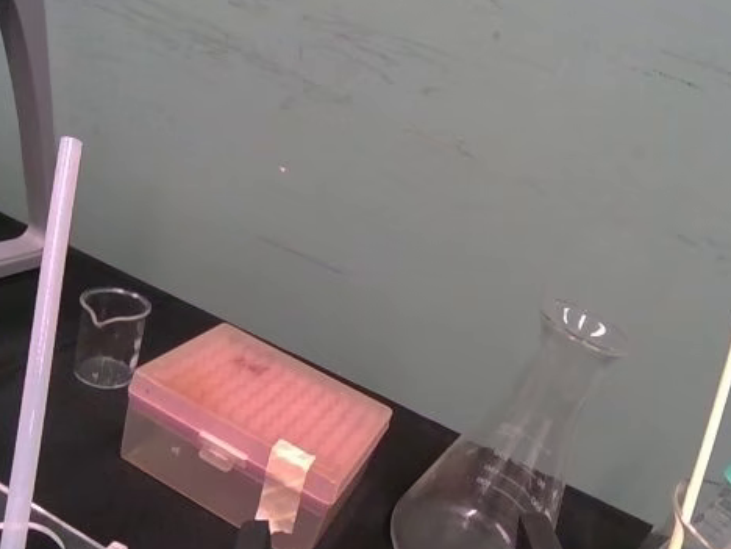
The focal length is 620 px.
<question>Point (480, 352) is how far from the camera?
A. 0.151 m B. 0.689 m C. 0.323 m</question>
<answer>B</answer>
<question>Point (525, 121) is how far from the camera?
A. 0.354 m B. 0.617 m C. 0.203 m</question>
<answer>B</answer>
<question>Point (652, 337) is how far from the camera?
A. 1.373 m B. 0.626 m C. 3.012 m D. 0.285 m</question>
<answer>B</answer>
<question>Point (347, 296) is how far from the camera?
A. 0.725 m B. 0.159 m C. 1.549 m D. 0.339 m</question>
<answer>A</answer>
